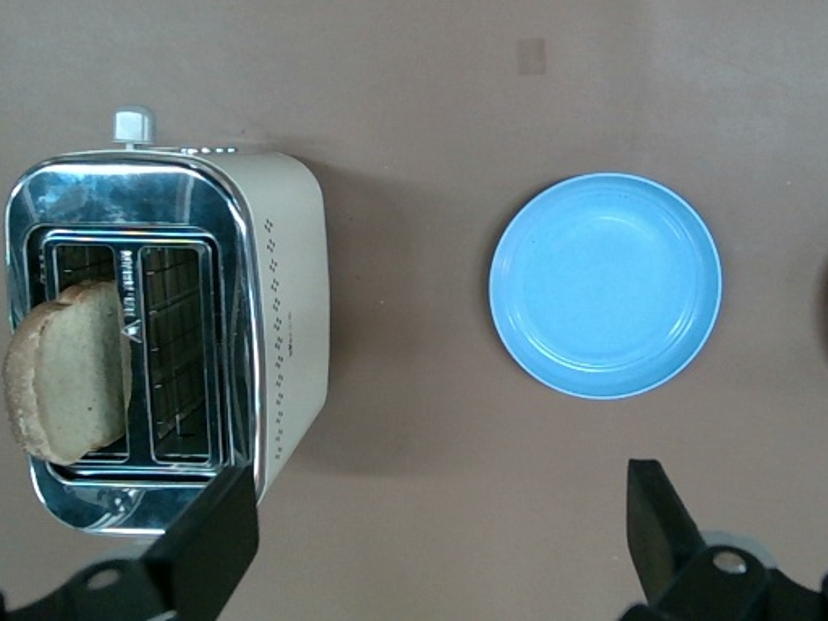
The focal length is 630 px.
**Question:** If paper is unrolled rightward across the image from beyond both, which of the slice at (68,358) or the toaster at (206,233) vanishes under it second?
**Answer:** the toaster

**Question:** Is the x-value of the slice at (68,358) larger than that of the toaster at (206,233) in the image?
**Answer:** no

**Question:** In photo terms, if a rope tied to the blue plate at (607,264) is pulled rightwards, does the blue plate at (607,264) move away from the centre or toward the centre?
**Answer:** away from the centre

